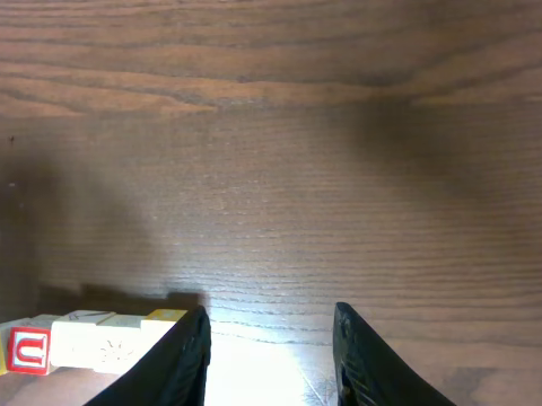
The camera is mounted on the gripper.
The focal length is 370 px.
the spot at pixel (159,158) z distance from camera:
26.9 cm
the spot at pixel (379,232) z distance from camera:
25.5 cm
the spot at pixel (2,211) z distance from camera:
27.6 cm
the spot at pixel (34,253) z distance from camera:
27.2 cm
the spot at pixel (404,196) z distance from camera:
25.5 cm
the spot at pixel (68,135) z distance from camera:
27.5 cm
